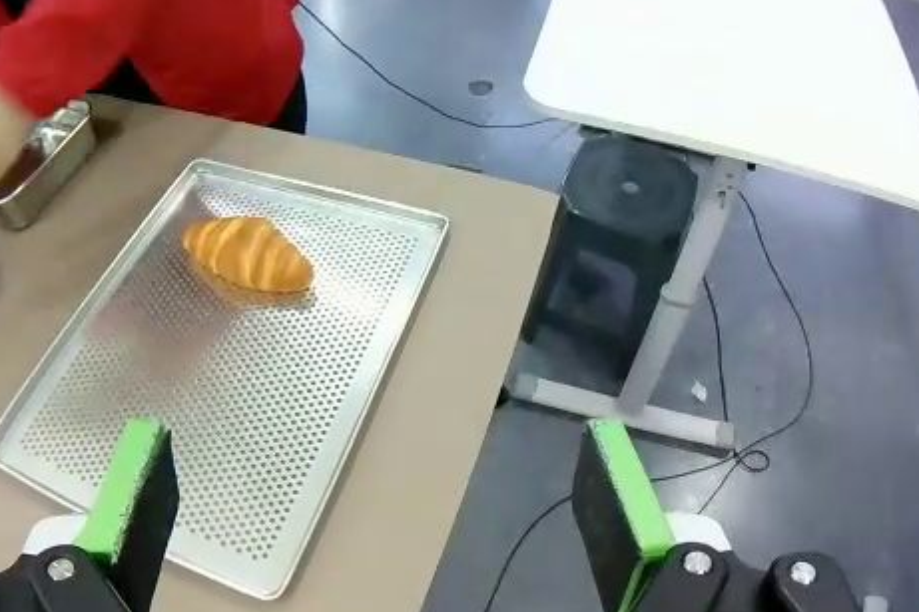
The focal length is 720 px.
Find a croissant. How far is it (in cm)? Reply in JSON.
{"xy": [246, 252], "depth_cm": 66.4}
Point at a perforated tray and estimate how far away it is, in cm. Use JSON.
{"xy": [260, 385], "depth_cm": 61.5}
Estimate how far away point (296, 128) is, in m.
1.074
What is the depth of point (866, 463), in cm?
133.6
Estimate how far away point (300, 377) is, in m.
0.618
